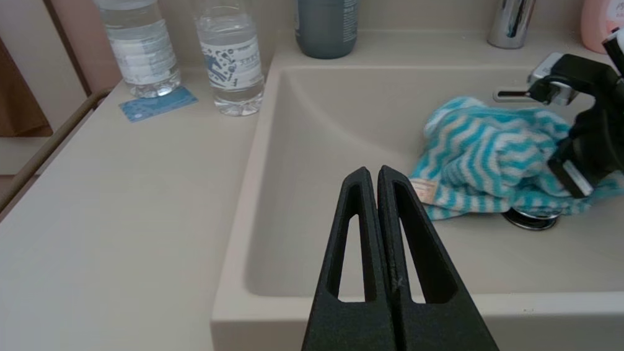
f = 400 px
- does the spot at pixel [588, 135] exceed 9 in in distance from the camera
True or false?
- true
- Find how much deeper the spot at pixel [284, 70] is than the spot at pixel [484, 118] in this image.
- 2.9 in
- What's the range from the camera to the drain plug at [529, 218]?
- 16.3 in
